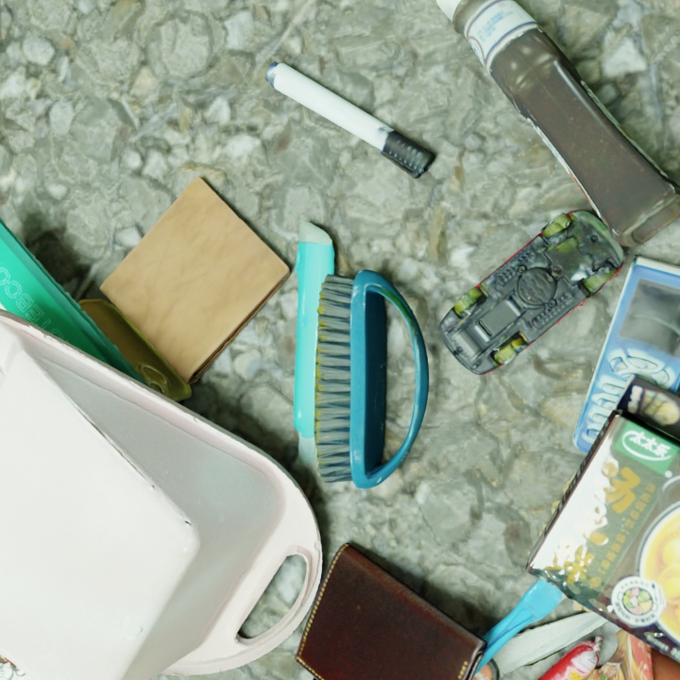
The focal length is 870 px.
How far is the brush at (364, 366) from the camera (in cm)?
56.5
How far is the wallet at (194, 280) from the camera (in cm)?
62.3
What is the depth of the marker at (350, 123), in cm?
57.9
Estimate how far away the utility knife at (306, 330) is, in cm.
60.0
